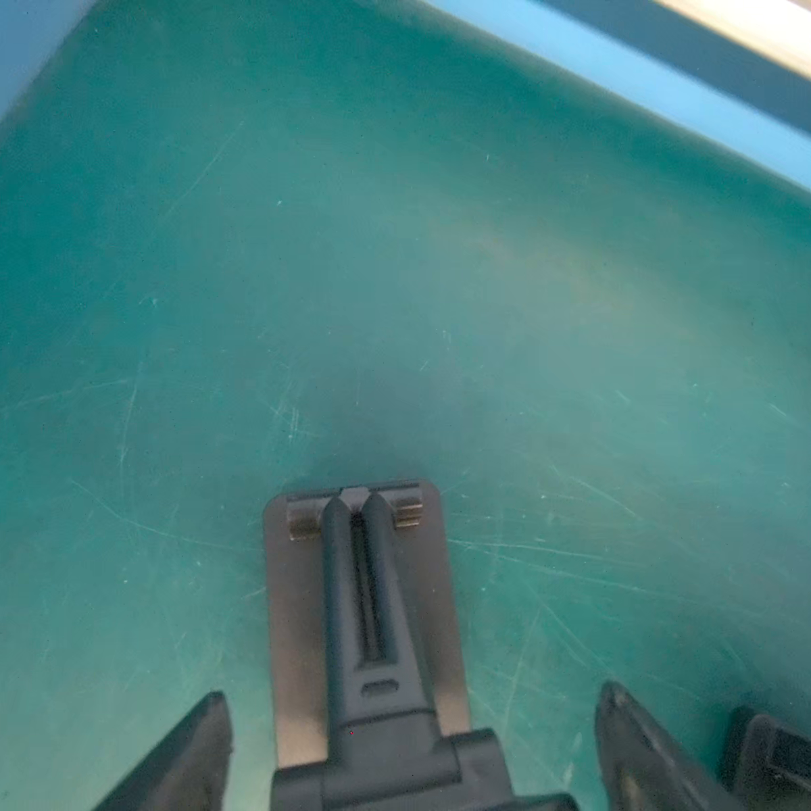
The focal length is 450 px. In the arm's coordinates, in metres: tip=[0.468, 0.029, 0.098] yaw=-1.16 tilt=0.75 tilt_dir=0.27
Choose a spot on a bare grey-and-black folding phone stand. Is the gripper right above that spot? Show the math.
Bare grey-and-black folding phone stand: pixel (365, 596)
Where the gripper would land: (396, 696)
Error right in the image ≈ -0.006 m
Error up in the image ≈ 0.020 m
Image right, in the arm's axes = (cos(yaw), sin(yaw)) = (cos(-1.16), sin(-1.16)) = (0.399, -0.917)
Image up, in the arm's axes = (-sin(yaw), cos(yaw)) = (0.917, 0.399)
Move = error right × image right + error up × image up = -0.006 × (0.399, -0.917) + 0.020 × (0.917, 0.399) = (0.016, 0.013) m
New position = tip + move = (0.468, 0.029) + (0.016, 0.013) = (0.484, 0.042) m
Distance to move = √(0.016² + 0.013²) = 0.021 m
Lined up (within 0.02 m)? 0.021 ≥ 0.02, so no
